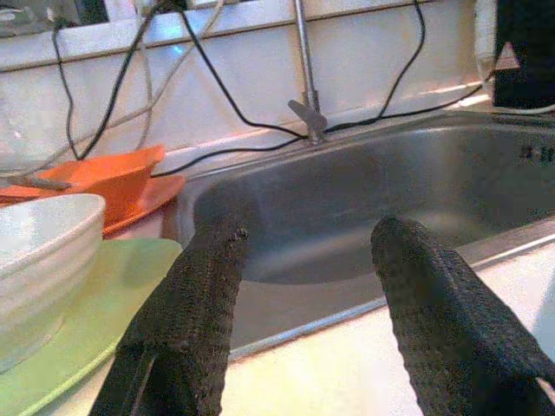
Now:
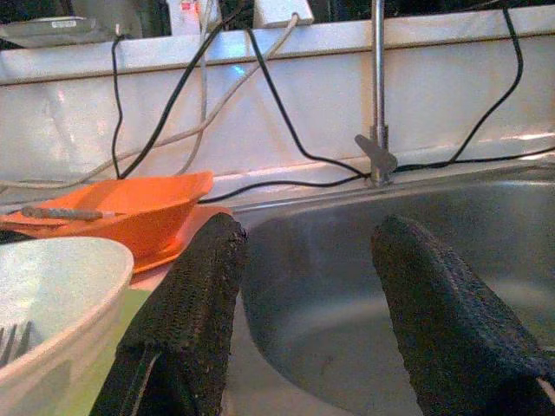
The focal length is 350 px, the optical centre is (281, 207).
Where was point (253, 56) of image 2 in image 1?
[188, 36]
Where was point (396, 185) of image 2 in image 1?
[329, 142]
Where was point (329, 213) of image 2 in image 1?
[274, 172]
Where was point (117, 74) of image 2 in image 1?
[61, 62]
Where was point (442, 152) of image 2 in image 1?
[370, 110]
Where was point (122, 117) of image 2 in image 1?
[73, 103]
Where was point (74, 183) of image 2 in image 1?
[34, 169]
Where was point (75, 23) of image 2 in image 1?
[13, 16]
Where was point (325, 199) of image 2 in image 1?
[268, 160]
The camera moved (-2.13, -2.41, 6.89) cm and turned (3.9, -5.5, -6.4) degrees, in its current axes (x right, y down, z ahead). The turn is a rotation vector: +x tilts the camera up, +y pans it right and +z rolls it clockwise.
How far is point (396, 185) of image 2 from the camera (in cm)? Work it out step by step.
Same point in image 1: (329, 142)
Lens distortion: small
Corrected for the turn = (329, 142) rotated by (-3.9, 5.5, 6.4) degrees = (369, 173)
Parallax in x = 369 − 396 = -27 px
Pixels from centre = 369 − 281 = 88 px
Depth = (focal length × move right − pixels from centre × move ahead) ÷ parallax = (350 × (-2.13) − 88 × 6.89) ÷ (-27) = (-745.5 − 606.32) ÷ (-27) = -1351.82 ÷ (-27) = 50.1 cm
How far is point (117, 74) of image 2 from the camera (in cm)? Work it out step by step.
Same point in image 1: (61, 62)
Lens distortion: small
Corrected for the turn = (61, 62) rotated by (-3.9, 5.5, 6.4) degrees = (125, 76)
Parallax in x = 125 − 117 = 8 px, too small to triangulate
Estimated depth ≈ 46.3 cm
